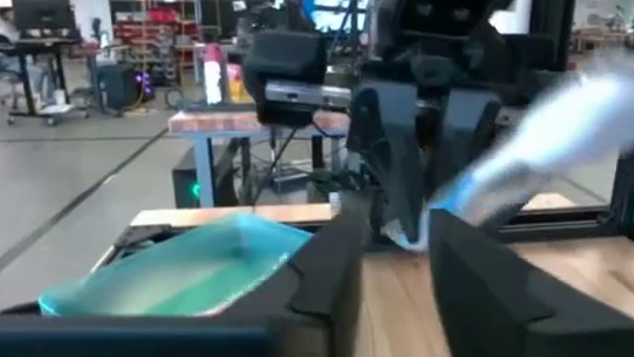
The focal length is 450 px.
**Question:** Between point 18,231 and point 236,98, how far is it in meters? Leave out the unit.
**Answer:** 1.85

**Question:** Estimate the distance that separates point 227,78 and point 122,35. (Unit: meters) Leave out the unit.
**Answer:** 3.97

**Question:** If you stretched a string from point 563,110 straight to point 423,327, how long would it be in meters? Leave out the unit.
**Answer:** 0.43

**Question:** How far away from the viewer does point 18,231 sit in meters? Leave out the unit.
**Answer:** 2.85

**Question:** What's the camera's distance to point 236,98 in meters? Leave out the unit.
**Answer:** 1.94

